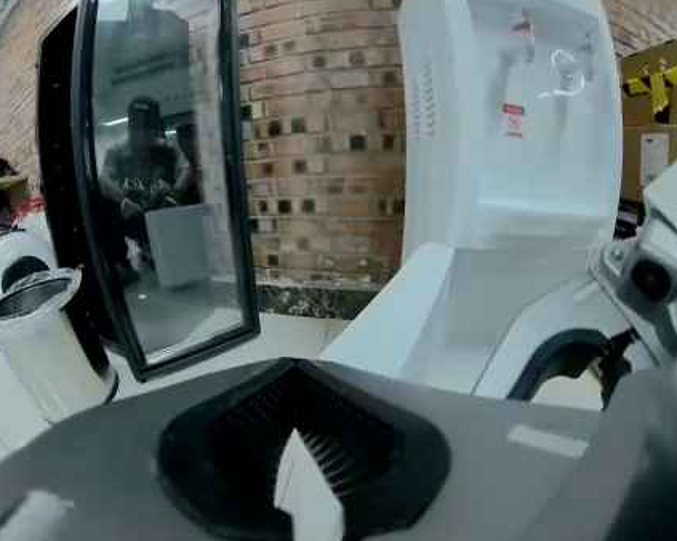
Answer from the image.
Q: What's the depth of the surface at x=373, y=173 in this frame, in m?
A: 0.652m.
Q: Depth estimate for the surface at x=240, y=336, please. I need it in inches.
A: About 26.4in from the camera.
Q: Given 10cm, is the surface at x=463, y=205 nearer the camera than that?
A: nope
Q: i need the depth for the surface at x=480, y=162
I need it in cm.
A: It's about 25.9cm away.
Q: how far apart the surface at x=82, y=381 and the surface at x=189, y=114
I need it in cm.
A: Somewhere around 69.3cm.
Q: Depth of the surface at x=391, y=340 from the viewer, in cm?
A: About 16.6cm.
